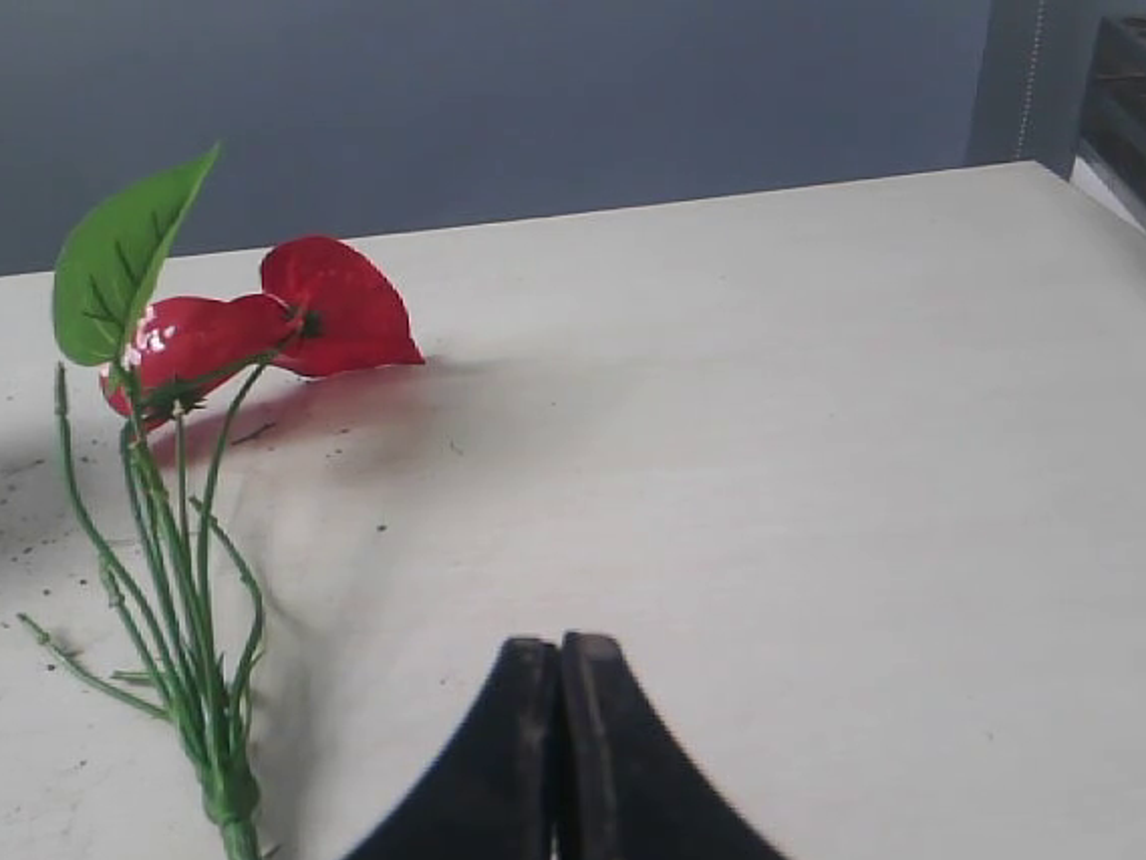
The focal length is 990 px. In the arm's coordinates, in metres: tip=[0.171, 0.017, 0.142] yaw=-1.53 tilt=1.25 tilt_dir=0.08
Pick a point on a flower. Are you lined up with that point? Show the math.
Flower: pixel (347, 313)
Spot straight below the gripper: below the picture
Error right in the picture ≈ -0.118 m
Error up in the picture ≈ 0.345 m
Picture right, in the arm's axes = (cos(yaw), sin(yaw)) = (cos(-1.53), sin(-1.53)) = (0.041, -0.999)
Picture up, in the arm's axes = (-sin(yaw), cos(yaw)) = (0.999, 0.041)
Move = error right × picture right + error up × picture up = -0.118 × (0.041, -0.999) + 0.345 × (0.999, 0.041) = (0.340, 0.132) m
Target = tip + move = (0.171, 0.017) + (0.340, 0.132) = (0.511, 0.149) m
Length of the move = √(0.340² + 0.132²) = 0.365 m
Lined up (within 0.02 m)? 0.365 ≥ 0.02, so no
